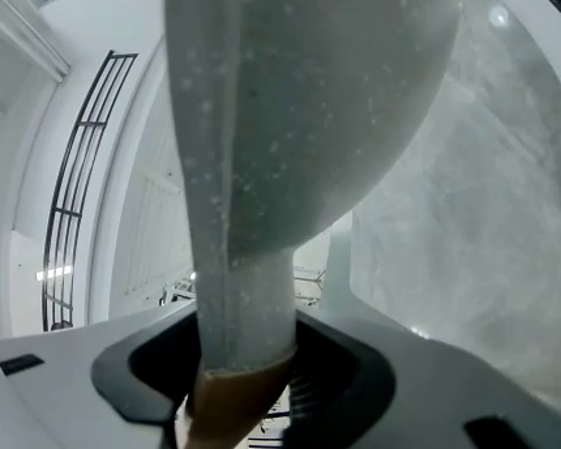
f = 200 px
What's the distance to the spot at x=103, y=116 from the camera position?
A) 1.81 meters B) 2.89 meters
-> A) 1.81 meters
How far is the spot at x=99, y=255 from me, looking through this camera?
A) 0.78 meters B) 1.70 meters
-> B) 1.70 meters
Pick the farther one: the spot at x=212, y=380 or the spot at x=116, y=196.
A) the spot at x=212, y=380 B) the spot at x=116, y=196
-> B) the spot at x=116, y=196
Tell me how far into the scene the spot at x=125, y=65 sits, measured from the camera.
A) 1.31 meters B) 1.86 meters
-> B) 1.86 meters
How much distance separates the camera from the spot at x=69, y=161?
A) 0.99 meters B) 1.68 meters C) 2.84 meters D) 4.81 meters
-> B) 1.68 meters
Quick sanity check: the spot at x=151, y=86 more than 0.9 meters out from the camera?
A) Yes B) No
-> A) Yes
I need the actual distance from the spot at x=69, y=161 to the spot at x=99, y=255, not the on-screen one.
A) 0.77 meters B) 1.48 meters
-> B) 1.48 meters
